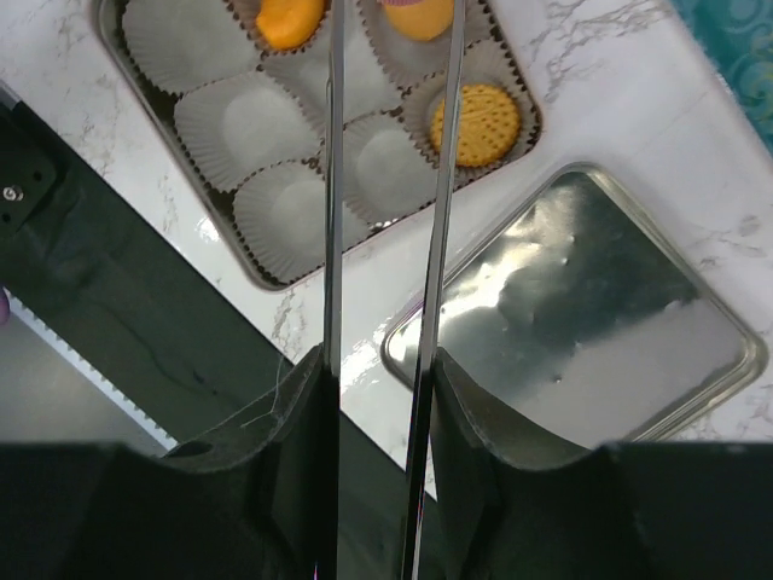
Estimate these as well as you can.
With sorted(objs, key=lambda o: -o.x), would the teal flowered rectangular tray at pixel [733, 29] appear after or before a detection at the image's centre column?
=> before
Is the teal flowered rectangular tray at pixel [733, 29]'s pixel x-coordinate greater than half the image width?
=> yes
